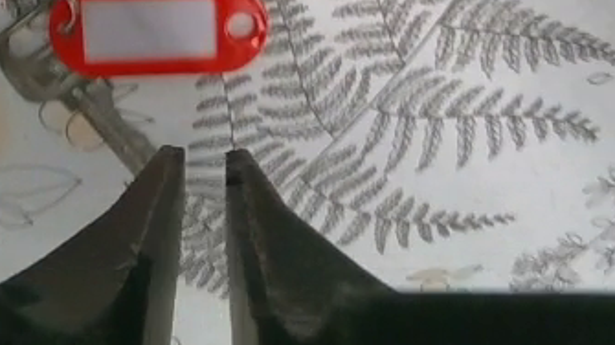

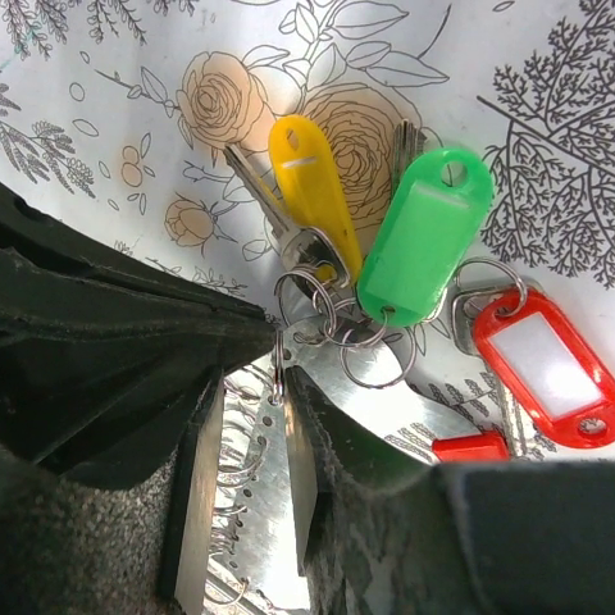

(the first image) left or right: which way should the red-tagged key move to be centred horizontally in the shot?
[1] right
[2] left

[1] right

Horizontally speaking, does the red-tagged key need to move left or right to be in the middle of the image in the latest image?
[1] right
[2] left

[2] left

